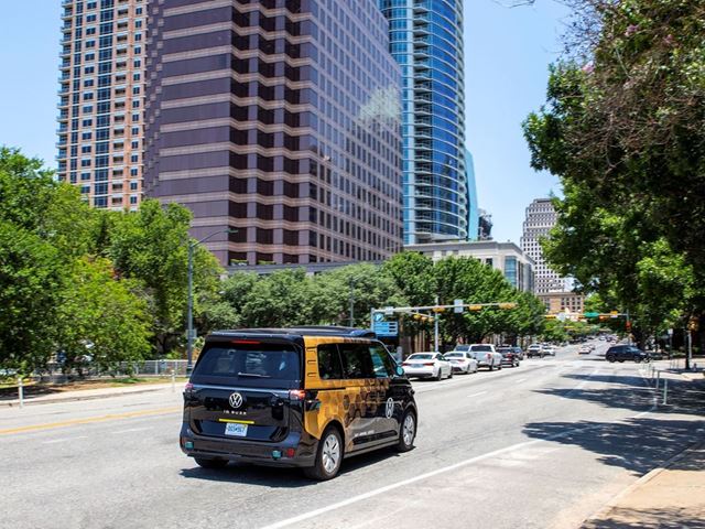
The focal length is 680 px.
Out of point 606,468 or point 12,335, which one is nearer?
point 606,468

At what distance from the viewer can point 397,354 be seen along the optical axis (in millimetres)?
52688

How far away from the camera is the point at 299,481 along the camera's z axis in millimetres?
8844

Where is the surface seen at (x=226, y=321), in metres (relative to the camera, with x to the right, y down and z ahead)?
(-10.89, 4.90, 58.34)

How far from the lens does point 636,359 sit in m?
70.5

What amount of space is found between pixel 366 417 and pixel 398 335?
57.0 meters

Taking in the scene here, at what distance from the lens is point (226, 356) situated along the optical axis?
358 inches

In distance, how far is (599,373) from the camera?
1764 inches

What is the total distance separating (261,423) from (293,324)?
52226mm

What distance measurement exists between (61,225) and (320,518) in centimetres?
3074

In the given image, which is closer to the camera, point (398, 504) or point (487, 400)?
point (398, 504)

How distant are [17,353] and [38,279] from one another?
3.86 m

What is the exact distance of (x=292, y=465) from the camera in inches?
331

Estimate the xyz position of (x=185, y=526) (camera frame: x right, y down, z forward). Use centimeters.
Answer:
(-162, 254, 657)

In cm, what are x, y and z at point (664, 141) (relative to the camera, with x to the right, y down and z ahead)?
(525, -207, 1137)

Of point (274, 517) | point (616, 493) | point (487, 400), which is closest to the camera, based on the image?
point (274, 517)

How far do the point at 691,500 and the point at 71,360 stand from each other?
30.6 m

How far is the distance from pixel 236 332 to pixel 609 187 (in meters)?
10.8

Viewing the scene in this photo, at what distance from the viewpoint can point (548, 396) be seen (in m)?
24.5

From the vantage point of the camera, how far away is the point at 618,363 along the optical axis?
6731 centimetres

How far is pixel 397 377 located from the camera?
1119 centimetres

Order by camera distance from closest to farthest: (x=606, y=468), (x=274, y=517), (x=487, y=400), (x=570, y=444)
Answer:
(x=274, y=517) → (x=606, y=468) → (x=570, y=444) → (x=487, y=400)
